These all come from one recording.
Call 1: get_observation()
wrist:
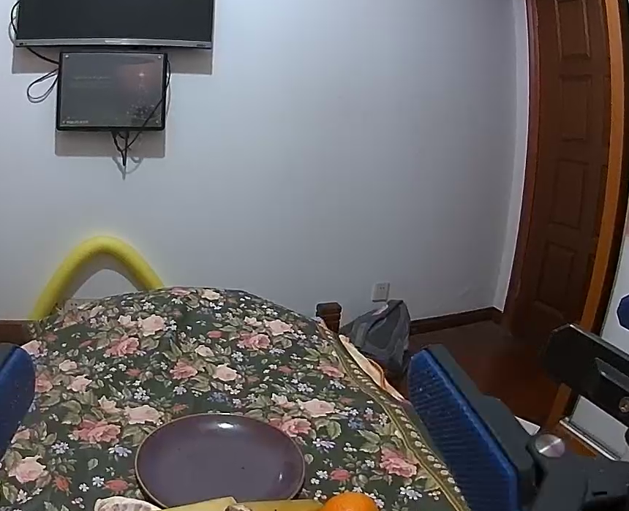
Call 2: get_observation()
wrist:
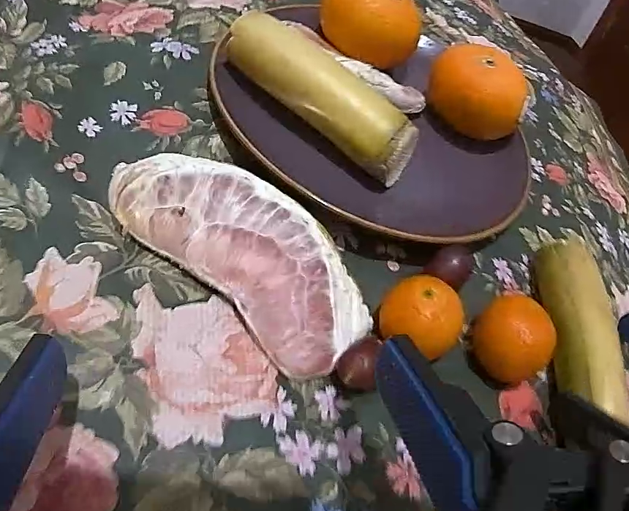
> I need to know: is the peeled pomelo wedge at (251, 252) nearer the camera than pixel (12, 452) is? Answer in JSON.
{"result": false}
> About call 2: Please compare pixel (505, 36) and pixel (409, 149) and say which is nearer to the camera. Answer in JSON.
{"result": "pixel (409, 149)"}
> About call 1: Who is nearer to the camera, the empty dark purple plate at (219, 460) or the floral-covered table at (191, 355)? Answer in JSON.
{"result": "empty dark purple plate"}
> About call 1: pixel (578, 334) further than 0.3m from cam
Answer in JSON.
{"result": false}
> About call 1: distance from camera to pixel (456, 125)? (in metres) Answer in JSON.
{"result_m": 2.11}
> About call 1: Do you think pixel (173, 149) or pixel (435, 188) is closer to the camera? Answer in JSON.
{"result": "pixel (173, 149)"}
